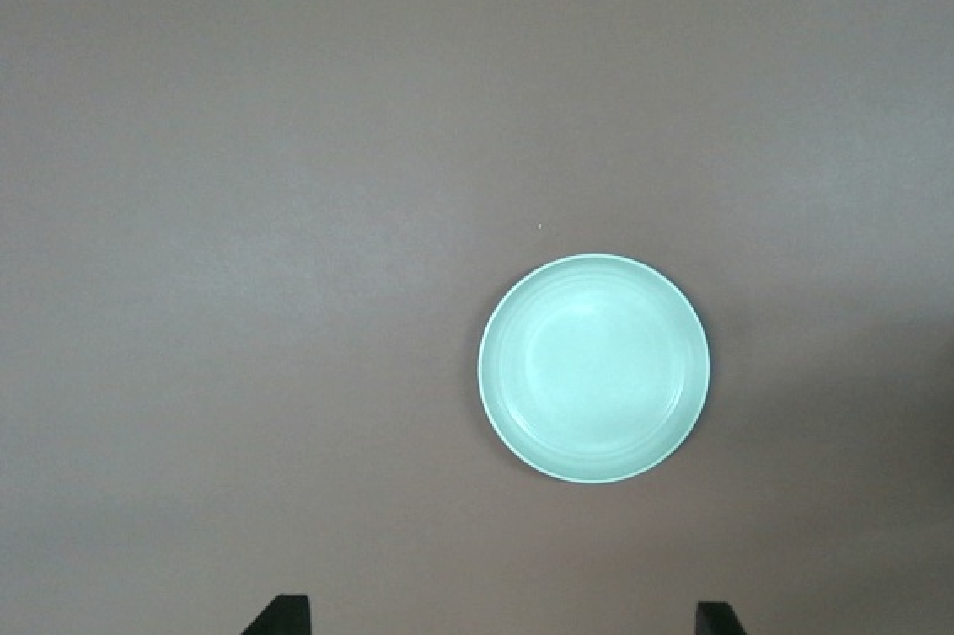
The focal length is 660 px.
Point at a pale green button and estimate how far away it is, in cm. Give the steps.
Position in the image: (594, 349)
Edge pixels: (479, 368), (708, 368)
Size in the image = 708 − 479 = 229 px
Real size ≈ 18.4 cm
Depth = focal length × real size ÷ size in the image = 660 × 18.4 ÷ 229 = 53.0 cm
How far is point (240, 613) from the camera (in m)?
0.609
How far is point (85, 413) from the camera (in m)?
0.560
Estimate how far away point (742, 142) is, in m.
0.509
